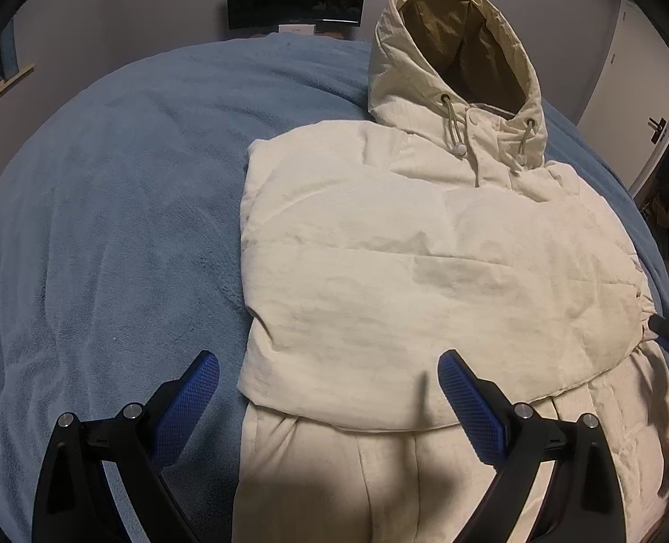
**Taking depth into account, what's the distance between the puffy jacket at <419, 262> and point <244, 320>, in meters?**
about 0.119m

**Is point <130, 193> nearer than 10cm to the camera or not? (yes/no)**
no

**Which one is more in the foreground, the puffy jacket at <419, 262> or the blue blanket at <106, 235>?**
the puffy jacket

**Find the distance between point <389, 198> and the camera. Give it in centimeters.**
about 17.8cm

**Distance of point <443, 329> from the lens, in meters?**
about 0.136m

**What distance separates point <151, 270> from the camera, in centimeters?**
about 19.0cm

